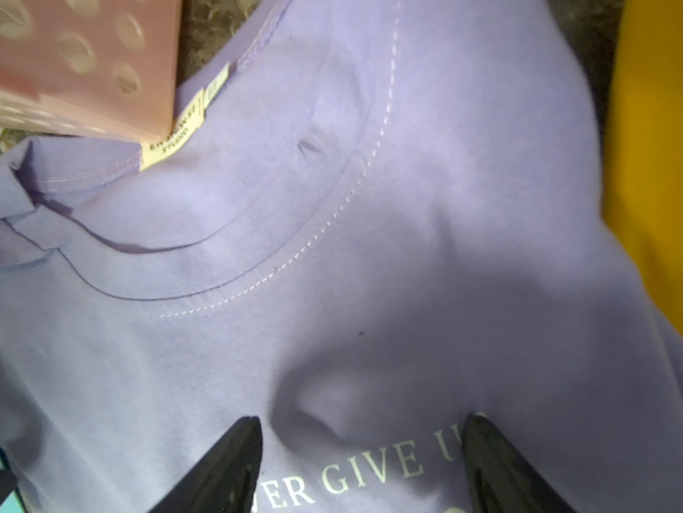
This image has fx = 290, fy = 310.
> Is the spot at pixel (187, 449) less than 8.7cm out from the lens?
no
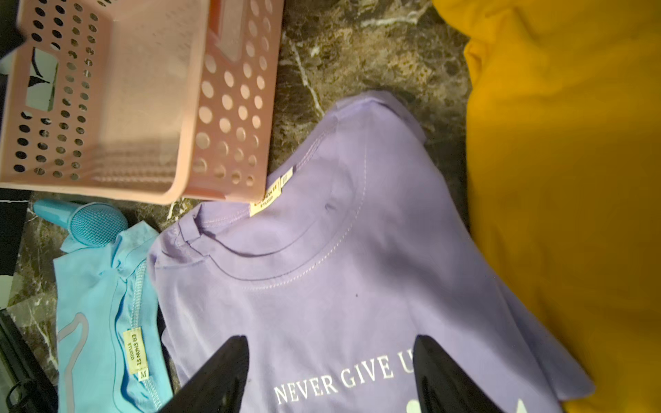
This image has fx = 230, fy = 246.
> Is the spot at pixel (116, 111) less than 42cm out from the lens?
yes
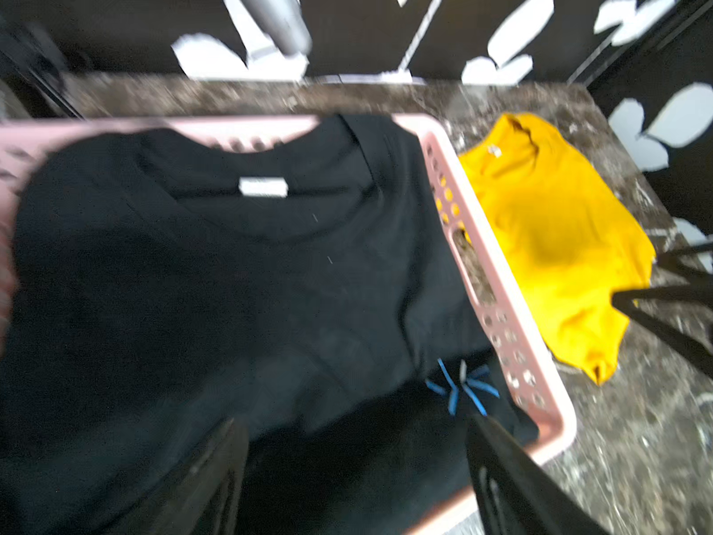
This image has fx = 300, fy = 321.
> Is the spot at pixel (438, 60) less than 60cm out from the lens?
yes
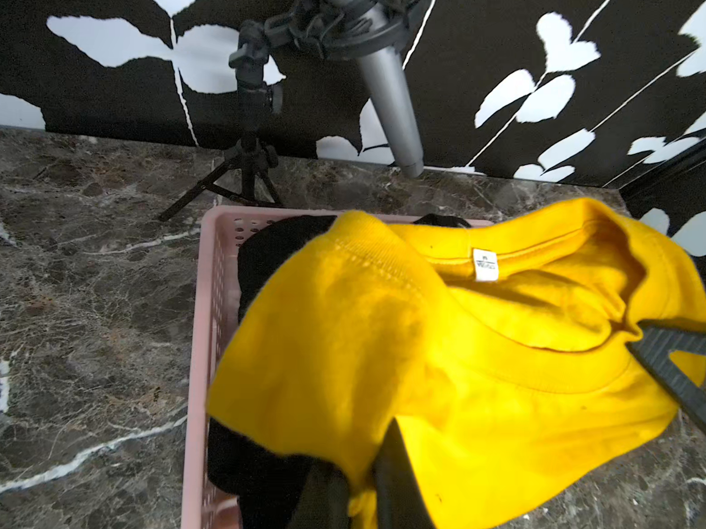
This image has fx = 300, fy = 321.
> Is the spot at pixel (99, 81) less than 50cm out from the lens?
yes
